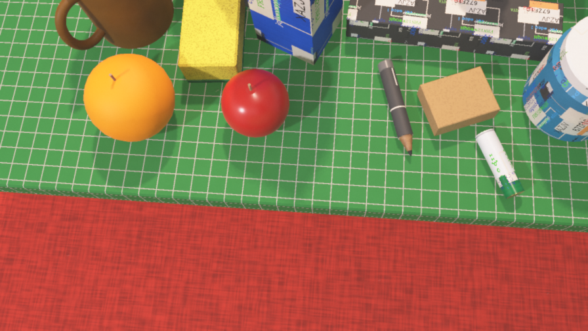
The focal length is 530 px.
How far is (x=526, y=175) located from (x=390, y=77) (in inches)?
6.25

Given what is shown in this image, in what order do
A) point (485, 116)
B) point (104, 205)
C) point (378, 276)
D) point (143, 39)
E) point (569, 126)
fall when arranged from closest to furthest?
point (569, 126)
point (485, 116)
point (143, 39)
point (378, 276)
point (104, 205)

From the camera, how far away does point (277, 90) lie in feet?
1.596

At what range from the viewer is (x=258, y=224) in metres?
1.188

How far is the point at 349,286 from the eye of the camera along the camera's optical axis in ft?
3.724

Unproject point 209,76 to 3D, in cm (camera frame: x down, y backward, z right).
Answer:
(-9.0, -53.7, -8.6)

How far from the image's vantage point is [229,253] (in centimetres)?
117.3

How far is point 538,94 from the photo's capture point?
48.1cm

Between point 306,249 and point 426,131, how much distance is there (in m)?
0.688

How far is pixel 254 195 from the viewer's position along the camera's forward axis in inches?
20.17

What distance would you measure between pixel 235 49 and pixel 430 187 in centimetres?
23.2

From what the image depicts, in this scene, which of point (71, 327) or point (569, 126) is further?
point (71, 327)

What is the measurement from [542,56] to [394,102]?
0.511ft

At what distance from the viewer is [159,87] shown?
19.15 inches

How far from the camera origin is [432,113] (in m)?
0.502

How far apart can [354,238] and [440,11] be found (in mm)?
716

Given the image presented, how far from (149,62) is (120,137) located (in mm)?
76

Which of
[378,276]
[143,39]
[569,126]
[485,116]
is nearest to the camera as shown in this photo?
[569,126]

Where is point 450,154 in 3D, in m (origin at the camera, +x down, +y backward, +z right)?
(-0.011, -0.512, 0.152)

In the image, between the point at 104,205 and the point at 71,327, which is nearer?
the point at 71,327

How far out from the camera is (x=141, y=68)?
0.481 metres

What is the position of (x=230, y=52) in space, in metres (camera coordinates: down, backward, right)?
(-0.110, -0.517, -0.062)

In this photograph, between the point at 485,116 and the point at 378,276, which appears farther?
the point at 378,276
